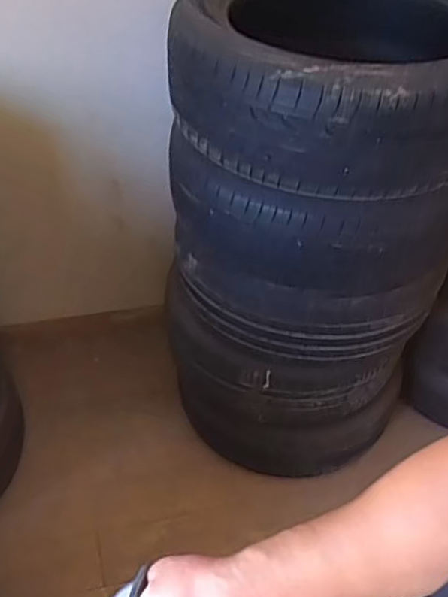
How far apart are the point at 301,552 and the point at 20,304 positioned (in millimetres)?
1579

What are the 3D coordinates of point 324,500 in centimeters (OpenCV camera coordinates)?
(27.1, 54.3, 155.7)

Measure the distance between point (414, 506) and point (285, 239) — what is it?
2.582 feet

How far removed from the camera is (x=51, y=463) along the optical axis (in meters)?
1.650

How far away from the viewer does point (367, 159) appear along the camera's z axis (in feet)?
3.352

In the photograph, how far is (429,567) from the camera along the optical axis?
40.4cm

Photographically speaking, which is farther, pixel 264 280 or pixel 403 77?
pixel 264 280

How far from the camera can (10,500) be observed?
4.946 feet

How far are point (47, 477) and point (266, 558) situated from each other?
133.4 centimetres

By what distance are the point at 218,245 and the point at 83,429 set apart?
0.844 meters

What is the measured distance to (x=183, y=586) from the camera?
0.427 meters

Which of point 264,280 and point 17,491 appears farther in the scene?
point 17,491

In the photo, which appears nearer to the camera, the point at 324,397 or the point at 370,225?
the point at 370,225

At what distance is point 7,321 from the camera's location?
1.847 m

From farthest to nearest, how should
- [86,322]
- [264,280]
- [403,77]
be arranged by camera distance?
[86,322] > [264,280] > [403,77]

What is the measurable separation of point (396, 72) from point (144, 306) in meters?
1.183

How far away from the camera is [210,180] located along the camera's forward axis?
1.174 m

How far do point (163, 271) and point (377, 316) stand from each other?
79.4 cm

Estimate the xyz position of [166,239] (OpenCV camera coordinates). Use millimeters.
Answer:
(-168, -167, 1778)

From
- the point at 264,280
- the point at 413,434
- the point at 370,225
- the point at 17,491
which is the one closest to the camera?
the point at 370,225

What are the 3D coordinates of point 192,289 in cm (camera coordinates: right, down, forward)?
(-7.3, -1.7, 138.3)

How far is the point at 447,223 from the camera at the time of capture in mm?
1198

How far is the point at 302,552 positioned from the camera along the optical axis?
0.414m
